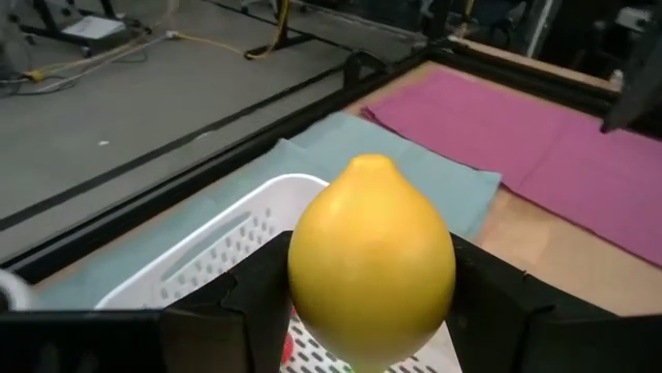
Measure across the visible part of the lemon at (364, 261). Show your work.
Real span ≈ 3.9 cm
Edge pixels: (311, 204), (433, 334)
Span in pixels = √((433 - 311)² + (334 - 204)²) = 178 px
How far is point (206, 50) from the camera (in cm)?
287.5
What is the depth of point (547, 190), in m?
0.365
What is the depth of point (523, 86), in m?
0.559
